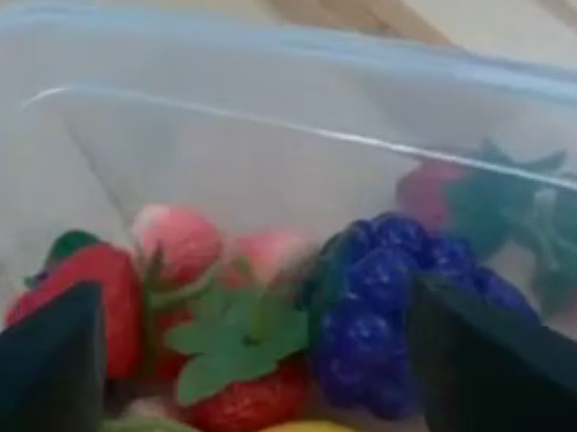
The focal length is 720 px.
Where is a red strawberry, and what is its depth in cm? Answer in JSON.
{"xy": [258, 404], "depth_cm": 16.6}
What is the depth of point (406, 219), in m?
0.169
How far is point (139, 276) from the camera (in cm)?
19.0
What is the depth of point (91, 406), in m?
0.094
